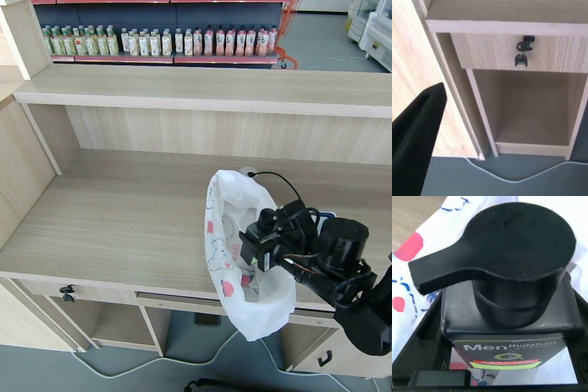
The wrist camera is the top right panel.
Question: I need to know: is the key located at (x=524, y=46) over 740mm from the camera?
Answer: no

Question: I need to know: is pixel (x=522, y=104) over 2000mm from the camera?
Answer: no

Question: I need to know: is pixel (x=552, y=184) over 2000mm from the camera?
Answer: no

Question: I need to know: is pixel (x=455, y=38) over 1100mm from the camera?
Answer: no

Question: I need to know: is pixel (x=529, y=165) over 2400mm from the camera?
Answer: no

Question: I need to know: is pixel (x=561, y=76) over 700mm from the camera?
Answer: yes

